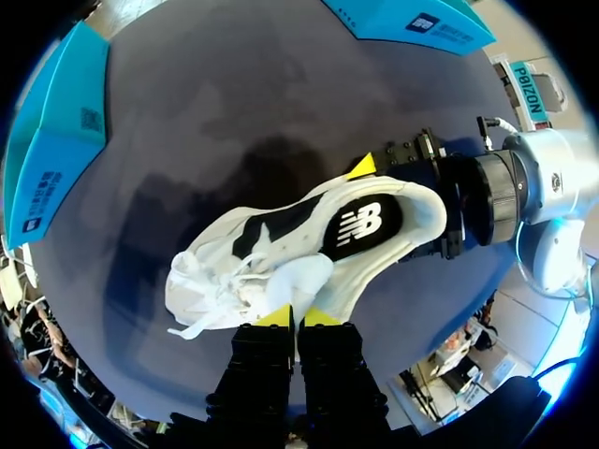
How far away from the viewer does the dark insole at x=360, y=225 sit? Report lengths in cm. Approximately 19.8 centimeters.
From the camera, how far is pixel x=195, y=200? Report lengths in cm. Its depth is about 20.6 centimeters.
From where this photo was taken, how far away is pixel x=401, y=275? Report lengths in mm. It's 262 millimeters away.
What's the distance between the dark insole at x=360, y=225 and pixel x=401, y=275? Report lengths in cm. ~13.3 centimeters
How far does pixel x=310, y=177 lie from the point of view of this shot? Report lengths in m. Depth: 0.220 meters.
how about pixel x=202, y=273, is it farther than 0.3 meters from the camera no
